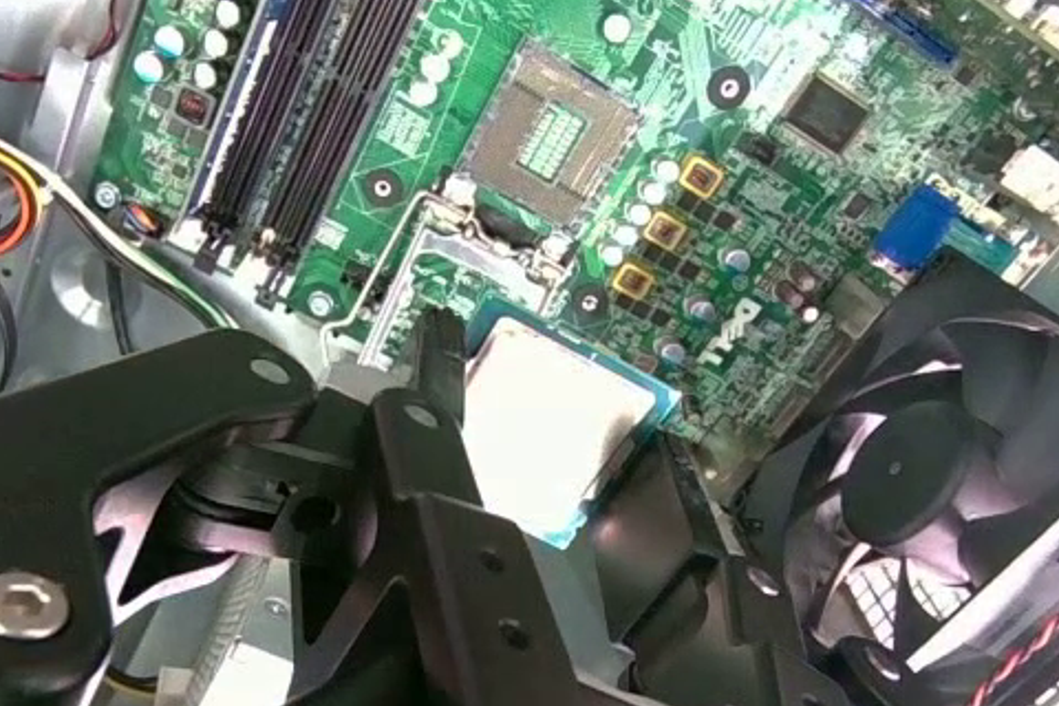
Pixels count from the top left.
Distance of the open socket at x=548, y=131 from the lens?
The range from the camera to the open socket at x=548, y=131 is 25.8 centimetres.

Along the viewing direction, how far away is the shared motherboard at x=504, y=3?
In this image, the depth of the shared motherboard at x=504, y=3 is roughly 24.2 centimetres.

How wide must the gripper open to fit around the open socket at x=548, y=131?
The breadth of the open socket at x=548, y=131 is about 4.0 centimetres.

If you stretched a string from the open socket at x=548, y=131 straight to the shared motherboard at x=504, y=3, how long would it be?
Measured point to point, the open socket at x=548, y=131 and the shared motherboard at x=504, y=3 are 3.6 centimetres apart.

